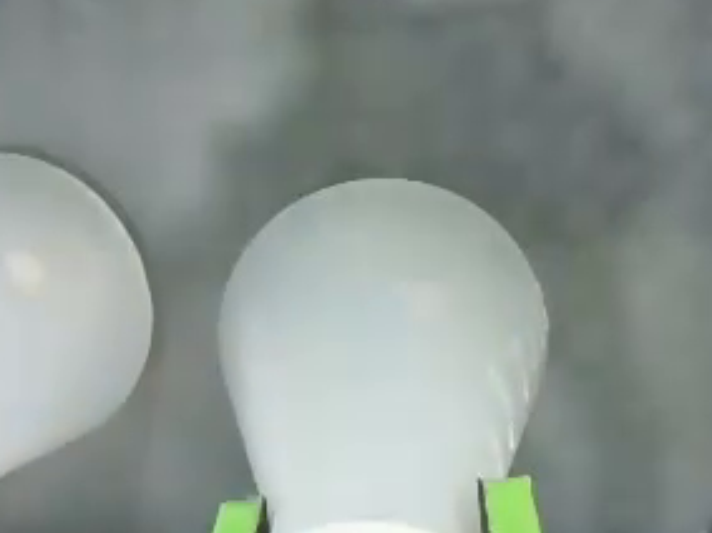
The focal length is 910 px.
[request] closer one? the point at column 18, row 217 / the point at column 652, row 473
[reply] the point at column 18, row 217
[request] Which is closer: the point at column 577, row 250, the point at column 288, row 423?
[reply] the point at column 288, row 423
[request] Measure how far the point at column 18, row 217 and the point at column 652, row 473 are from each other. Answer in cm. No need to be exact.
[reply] ~19 centimeters
